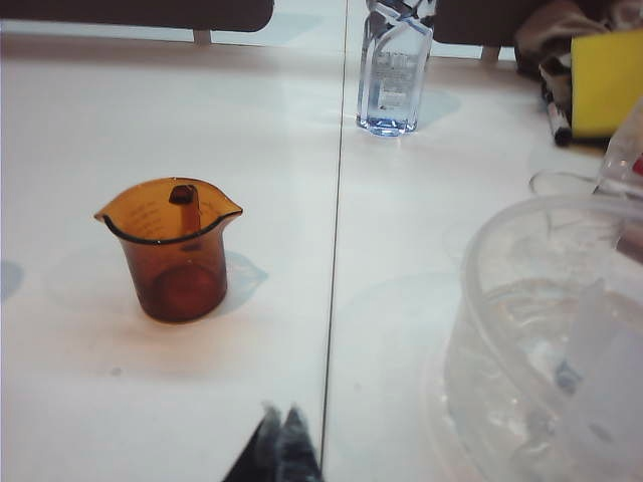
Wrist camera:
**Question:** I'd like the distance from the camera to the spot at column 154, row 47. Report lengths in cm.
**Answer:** 62.5 cm

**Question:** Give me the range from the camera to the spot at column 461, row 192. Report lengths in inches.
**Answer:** 14.8 in

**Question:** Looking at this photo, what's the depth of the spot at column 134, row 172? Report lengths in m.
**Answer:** 0.374 m

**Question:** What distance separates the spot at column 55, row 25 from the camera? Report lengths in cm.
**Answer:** 67.5 cm

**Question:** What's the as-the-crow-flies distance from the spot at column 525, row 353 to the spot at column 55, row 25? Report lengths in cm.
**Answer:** 76.6 cm

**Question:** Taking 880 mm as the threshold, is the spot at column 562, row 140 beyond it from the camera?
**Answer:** no

